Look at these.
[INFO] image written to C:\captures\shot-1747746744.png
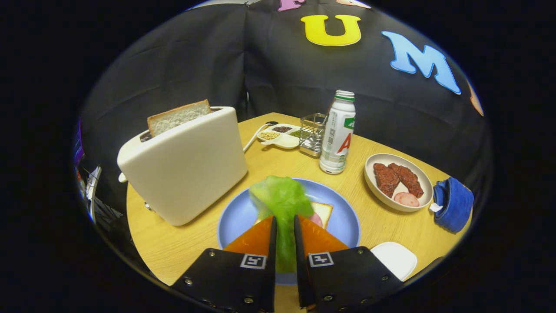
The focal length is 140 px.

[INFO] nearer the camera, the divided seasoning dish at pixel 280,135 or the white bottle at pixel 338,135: the white bottle
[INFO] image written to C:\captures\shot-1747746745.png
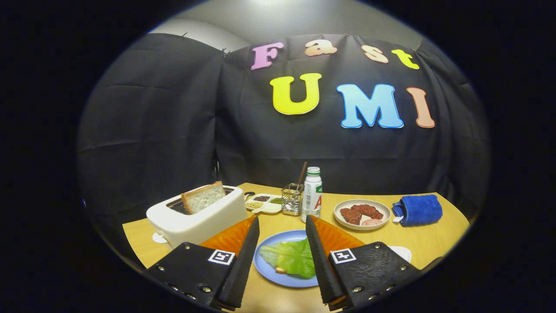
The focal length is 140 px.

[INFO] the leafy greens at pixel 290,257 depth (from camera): 23.1 cm
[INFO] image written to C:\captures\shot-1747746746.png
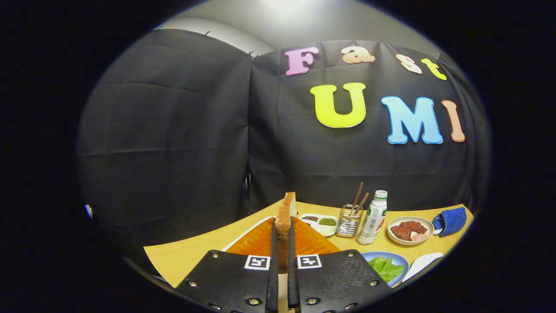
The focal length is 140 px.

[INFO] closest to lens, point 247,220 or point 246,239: point 246,239
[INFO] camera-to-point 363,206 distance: 59.4 cm
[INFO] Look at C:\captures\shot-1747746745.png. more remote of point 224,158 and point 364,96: point 224,158
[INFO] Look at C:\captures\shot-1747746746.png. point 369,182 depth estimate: 58.7 cm
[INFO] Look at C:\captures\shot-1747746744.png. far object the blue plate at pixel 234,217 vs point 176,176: the blue plate at pixel 234,217
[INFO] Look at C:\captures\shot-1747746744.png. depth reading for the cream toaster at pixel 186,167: 17.1 cm
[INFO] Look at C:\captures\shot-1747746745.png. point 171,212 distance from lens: 16.7 cm
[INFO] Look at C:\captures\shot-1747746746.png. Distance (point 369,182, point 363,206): 15.1 cm
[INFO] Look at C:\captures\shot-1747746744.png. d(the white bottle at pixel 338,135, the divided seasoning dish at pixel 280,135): 24.7 cm
